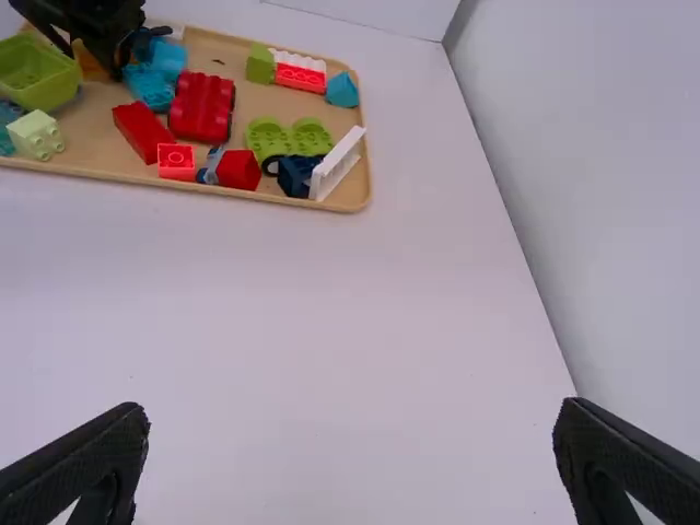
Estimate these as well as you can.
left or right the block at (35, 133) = Left
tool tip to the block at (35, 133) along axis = 0.30 m
